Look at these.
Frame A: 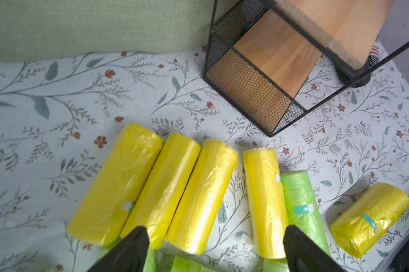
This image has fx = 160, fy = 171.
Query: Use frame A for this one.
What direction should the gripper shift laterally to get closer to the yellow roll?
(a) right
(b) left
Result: (b)
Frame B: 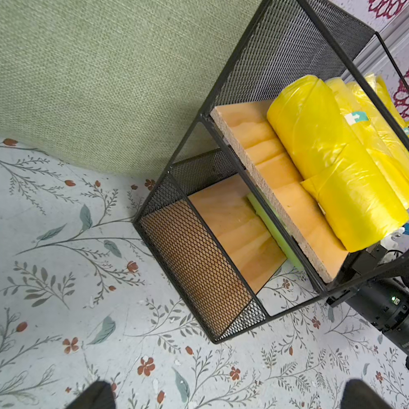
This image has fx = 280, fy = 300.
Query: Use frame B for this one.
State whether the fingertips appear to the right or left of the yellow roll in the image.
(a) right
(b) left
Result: (b)
